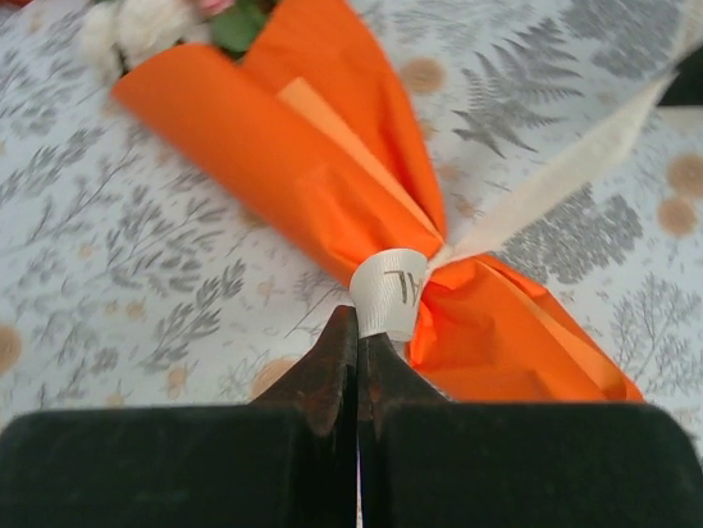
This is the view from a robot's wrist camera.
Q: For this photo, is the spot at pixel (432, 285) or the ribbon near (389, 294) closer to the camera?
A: It's the ribbon near (389, 294).
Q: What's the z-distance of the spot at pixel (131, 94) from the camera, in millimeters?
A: That's 393 mm.
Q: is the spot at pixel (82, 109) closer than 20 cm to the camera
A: nope
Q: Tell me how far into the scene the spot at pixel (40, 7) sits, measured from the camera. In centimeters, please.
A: Looks like 48.1 cm.
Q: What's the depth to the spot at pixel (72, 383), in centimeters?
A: 36.6 cm, roughly.
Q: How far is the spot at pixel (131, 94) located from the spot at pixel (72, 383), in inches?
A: My estimate is 8.9 in.
